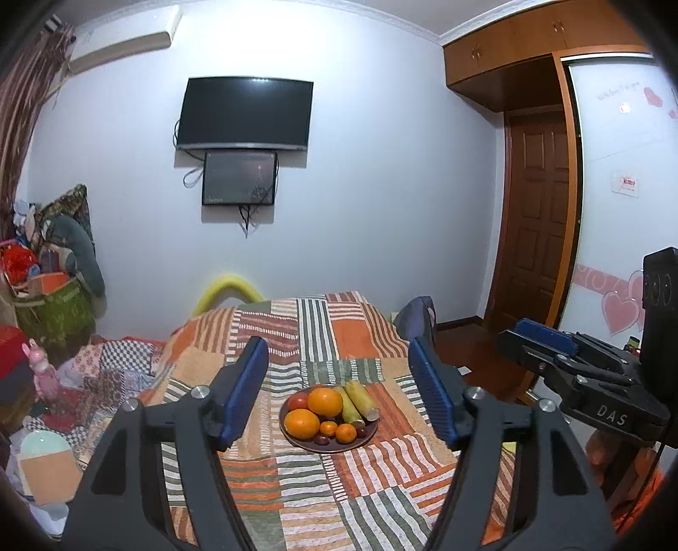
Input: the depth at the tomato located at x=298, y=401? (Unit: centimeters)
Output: 46.1
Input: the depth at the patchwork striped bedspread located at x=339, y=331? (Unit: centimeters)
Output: 78.0
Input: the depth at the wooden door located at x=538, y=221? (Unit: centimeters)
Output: 157.6
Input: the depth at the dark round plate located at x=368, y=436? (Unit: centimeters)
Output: 40.0
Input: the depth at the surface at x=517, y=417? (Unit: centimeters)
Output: 6.9
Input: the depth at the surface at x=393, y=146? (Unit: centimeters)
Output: 153.9
